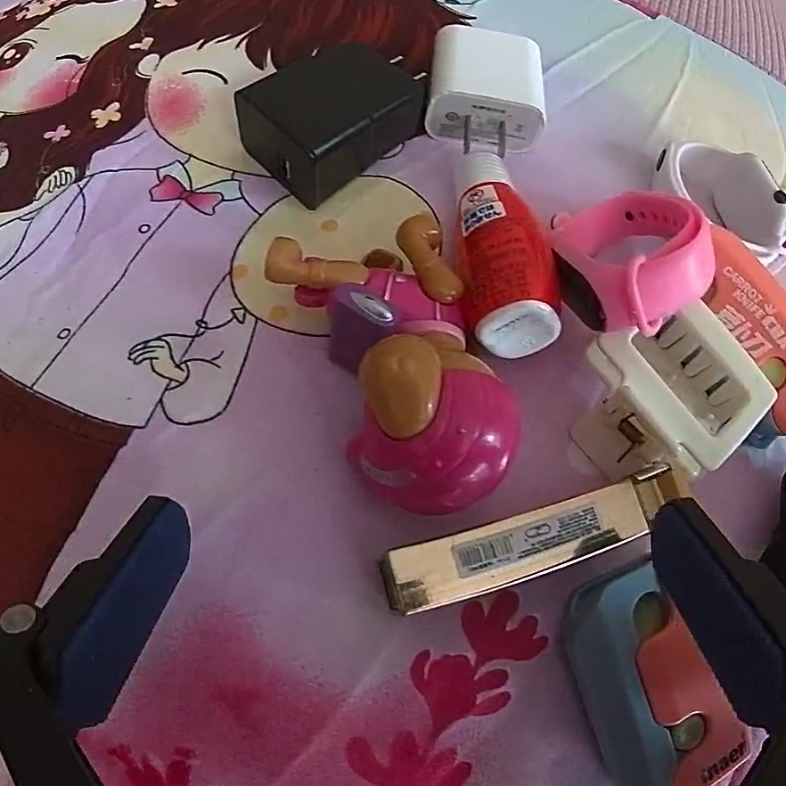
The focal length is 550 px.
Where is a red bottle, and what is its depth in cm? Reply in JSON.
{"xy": [505, 259], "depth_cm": 13.8}
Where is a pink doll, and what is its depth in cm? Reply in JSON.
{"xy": [421, 411], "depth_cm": 11.0}
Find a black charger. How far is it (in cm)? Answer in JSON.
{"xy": [327, 121], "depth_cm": 15.6}
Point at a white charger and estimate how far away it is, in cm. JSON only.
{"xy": [487, 90], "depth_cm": 17.4}
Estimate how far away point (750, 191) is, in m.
0.178
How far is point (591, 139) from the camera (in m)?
0.201
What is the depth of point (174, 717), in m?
0.101
